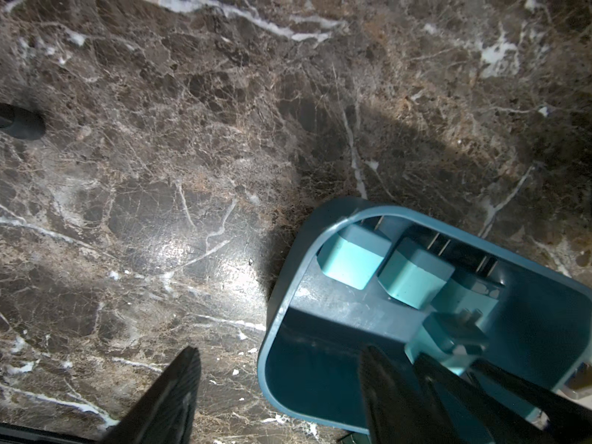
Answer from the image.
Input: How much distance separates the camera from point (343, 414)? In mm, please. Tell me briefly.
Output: About 198 mm from the camera.
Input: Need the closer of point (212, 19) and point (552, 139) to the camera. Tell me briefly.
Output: point (212, 19)
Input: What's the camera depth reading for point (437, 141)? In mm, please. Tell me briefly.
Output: About 204 mm from the camera.
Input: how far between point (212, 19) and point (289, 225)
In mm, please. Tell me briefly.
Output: 144 mm
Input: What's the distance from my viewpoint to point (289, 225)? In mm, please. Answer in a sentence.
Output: That's 207 mm.
